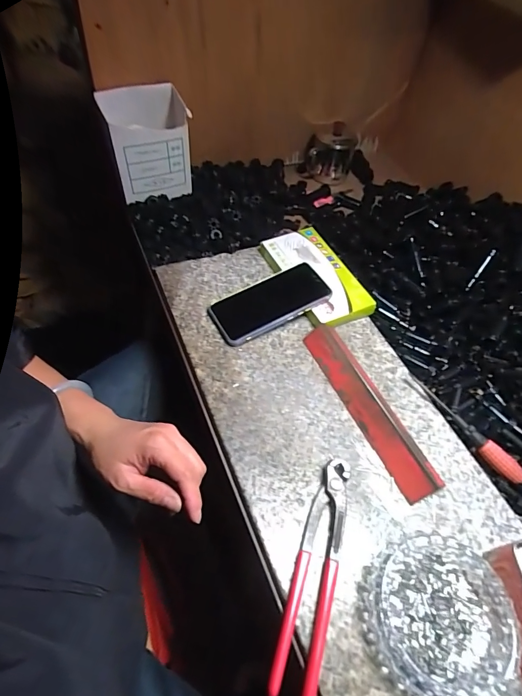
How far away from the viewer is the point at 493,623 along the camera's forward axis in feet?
1.136

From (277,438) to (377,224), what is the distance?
430 mm

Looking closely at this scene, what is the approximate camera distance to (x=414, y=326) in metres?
0.588

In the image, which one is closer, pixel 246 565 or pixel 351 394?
pixel 351 394

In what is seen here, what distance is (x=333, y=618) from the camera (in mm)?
347

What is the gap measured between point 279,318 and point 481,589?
350 millimetres

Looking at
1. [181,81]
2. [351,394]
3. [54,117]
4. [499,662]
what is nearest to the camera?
[499,662]

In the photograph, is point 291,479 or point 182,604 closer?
point 291,479

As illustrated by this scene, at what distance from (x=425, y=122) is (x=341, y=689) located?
932mm

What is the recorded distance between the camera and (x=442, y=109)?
2.533ft

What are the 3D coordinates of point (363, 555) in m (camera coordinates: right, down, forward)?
(0.099, 0.200, 0.382)

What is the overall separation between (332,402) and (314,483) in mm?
102

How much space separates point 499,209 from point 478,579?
1.798 feet

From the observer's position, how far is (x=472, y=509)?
0.419 metres

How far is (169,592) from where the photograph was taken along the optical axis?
829 millimetres

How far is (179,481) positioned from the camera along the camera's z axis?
344 mm

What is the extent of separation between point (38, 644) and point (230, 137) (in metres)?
0.735

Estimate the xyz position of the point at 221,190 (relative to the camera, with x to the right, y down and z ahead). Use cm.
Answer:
(-7.0, -27.9, 70.3)

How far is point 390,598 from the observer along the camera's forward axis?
1.150 feet

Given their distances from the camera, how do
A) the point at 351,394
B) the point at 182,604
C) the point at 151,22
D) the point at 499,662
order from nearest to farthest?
1. the point at 499,662
2. the point at 351,394
3. the point at 151,22
4. the point at 182,604

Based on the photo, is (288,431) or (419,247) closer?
(288,431)

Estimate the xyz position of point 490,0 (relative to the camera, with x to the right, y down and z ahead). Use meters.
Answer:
(0.316, -0.477, 0.544)

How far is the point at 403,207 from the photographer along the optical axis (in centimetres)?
74.5
